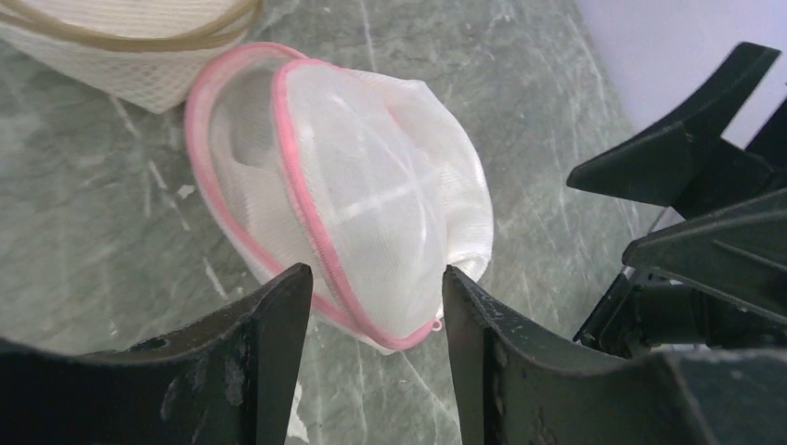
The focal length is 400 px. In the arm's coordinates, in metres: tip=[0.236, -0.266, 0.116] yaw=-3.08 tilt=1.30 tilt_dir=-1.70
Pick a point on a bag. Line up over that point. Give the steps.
Bag: pixel (337, 166)
Where the gripper would land: (348, 281)
Gap right in the picture ≈ -0.012 m
Gap up in the picture ≈ 0.046 m
Picture right, in the arm's axes = (cos(yaw), sin(yaw)) = (cos(-3.08), sin(-3.08)) = (-0.998, -0.062)
Picture up, in the arm's axes = (-sin(yaw), cos(yaw)) = (0.062, -0.998)
Move = gap right × picture right + gap up × picture up = -0.012 × (-0.998, -0.062) + 0.046 × (0.062, -0.998) = (0.015, -0.045) m
Goal = tip + move = (0.236, -0.266) + (0.015, -0.045) = (0.251, -0.311) m
Distance to move = √(0.015² + (-0.045)²) = 0.047 m
Lined up before moving (within 0.02 m)? 0.047 ≥ 0.02, so no
